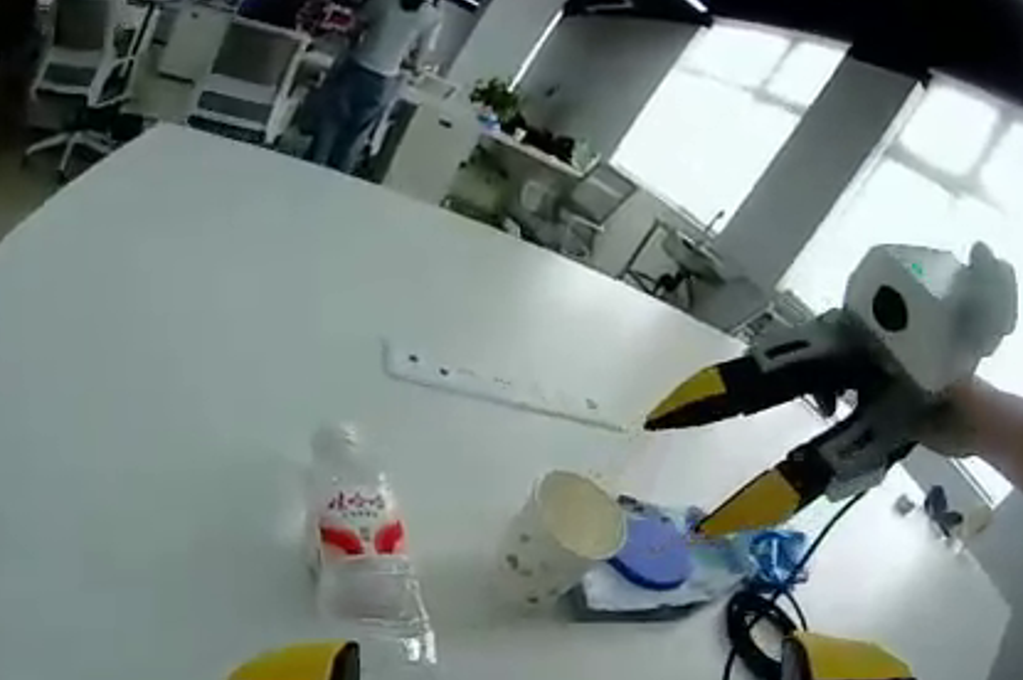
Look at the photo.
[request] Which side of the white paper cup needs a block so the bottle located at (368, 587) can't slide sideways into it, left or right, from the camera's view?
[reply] left
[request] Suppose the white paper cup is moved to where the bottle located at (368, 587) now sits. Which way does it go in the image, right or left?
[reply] left
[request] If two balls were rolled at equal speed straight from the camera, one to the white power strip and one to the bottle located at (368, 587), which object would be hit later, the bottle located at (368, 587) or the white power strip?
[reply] the white power strip
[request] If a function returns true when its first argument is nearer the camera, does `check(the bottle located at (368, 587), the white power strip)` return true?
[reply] yes
